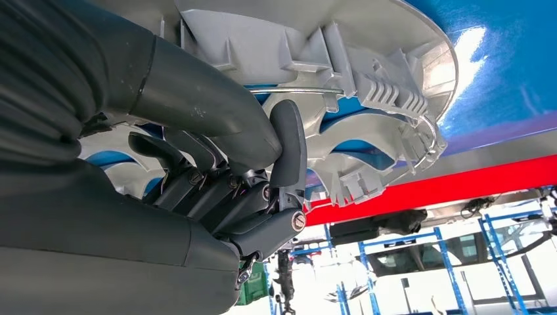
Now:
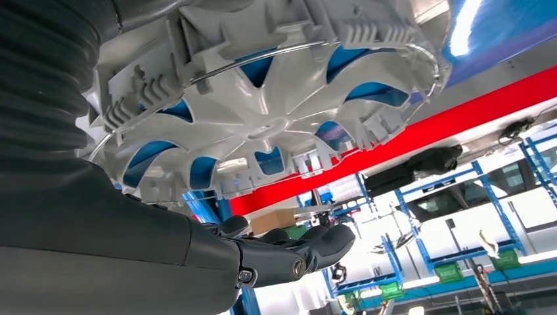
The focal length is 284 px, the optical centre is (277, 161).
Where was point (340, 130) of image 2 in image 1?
[316, 179]
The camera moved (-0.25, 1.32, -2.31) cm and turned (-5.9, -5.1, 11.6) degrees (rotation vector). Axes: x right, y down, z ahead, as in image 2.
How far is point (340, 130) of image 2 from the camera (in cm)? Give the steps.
Same point in image 1: (316, 179)
Lens distortion: small
Without the rotation = (316, 179) rotated by (5.9, 5.1, -11.6) degrees = (342, 139)
Shift in y = 139 - 130 = 9 px, too small to triangulate
Estimated depth ~ 33.5 cm
